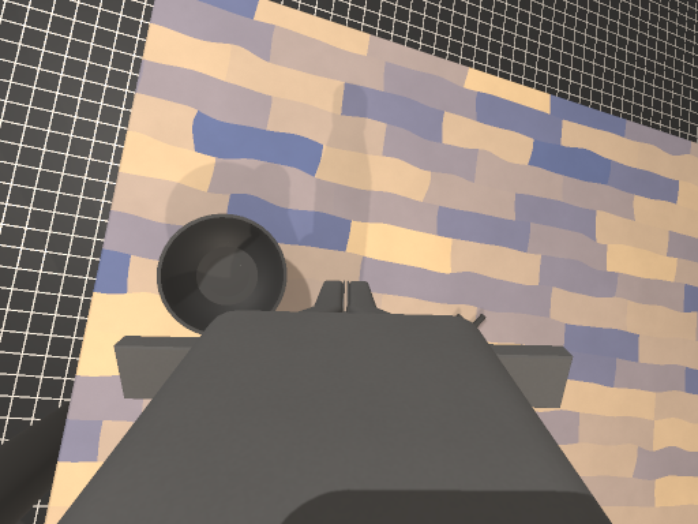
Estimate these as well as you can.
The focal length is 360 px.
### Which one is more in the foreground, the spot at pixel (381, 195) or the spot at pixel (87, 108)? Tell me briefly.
That would be the spot at pixel (381, 195).

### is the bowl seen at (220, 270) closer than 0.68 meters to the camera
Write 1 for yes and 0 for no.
1

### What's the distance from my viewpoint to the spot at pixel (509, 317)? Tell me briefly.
The camera is 0.416 meters from the spot at pixel (509, 317).

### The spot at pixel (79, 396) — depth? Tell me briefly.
It's about 0.306 meters away.

